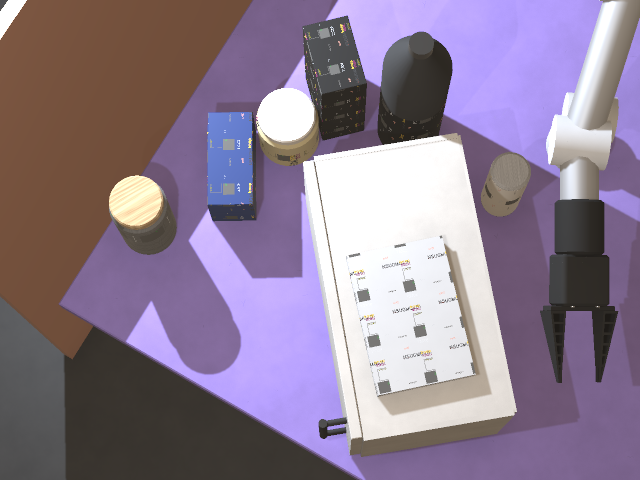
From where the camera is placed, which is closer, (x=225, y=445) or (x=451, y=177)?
(x=451, y=177)

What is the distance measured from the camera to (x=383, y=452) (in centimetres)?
184.6

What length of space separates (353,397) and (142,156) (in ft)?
3.170

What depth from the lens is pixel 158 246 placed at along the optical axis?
1894mm

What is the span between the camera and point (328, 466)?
272.4cm

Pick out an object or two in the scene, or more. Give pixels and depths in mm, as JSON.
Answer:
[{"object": "jar", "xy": [142, 215], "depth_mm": 1796}, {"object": "box", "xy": [335, 77], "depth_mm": 1793}]

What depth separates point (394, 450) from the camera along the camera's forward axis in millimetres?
1845

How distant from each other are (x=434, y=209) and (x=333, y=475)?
1.106m

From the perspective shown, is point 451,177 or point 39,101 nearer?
point 451,177

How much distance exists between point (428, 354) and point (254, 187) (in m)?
0.379

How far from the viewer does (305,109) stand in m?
1.873

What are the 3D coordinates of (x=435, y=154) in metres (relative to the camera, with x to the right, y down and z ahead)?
(0.146, -0.108, 1.757)

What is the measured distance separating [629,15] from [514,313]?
0.469m

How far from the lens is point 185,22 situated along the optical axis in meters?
2.341

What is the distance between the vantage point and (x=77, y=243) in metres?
2.420

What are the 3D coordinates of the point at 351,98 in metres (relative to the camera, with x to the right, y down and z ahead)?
(0.041, -0.186, 1.829)

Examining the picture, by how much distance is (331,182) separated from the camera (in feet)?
5.739

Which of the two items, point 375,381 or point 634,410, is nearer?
point 375,381
